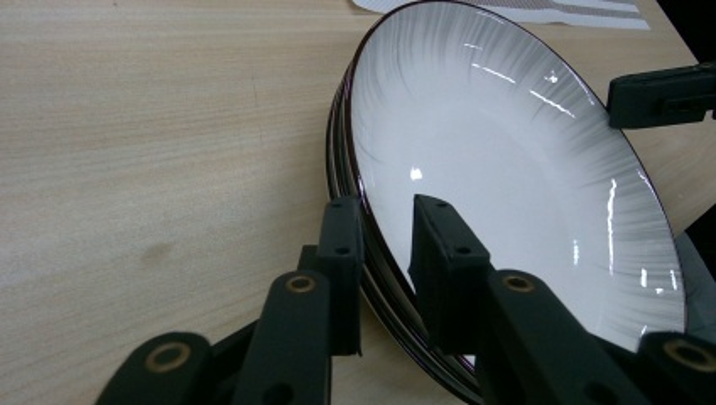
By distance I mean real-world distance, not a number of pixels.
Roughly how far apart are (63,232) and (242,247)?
0.179 ft

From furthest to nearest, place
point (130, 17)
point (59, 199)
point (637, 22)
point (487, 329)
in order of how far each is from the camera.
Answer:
point (637, 22), point (130, 17), point (59, 199), point (487, 329)

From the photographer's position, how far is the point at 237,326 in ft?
0.415

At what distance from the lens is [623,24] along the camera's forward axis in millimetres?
415

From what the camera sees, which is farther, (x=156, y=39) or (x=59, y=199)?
(x=156, y=39)

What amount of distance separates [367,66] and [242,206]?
7.7cm

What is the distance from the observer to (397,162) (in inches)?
6.47

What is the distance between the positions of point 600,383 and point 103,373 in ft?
0.406

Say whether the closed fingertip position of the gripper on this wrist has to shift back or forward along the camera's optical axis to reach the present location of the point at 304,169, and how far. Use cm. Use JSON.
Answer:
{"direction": "forward", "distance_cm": 4.7}

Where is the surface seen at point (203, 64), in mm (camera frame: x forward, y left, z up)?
(157, 66, 59)

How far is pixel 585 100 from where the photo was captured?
0.202 m

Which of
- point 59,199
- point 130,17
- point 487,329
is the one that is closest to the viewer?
point 487,329

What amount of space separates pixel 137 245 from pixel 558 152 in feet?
0.679

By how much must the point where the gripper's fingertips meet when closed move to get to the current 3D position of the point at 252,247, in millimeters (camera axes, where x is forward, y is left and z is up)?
(25, 49, -9)

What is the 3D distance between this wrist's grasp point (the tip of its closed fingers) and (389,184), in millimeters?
48

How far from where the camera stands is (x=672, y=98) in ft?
0.617

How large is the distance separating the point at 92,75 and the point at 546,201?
0.701 ft

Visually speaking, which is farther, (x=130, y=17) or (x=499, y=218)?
(x=499, y=218)

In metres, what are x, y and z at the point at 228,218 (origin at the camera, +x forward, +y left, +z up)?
(0.138, 0.049, -0.006)

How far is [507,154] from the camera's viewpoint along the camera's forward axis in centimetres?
19.6

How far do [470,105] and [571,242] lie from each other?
0.089 meters

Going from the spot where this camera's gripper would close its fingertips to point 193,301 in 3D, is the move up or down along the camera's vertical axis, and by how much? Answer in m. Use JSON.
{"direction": "down", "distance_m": 0.026}

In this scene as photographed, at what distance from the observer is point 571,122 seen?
20.5 centimetres

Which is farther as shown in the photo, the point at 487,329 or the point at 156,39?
the point at 156,39

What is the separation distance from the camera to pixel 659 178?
1.037 feet

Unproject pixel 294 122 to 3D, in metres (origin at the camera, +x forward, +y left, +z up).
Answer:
(0.167, 0.029, 0.037)

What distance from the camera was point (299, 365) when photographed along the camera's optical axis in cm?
4.9
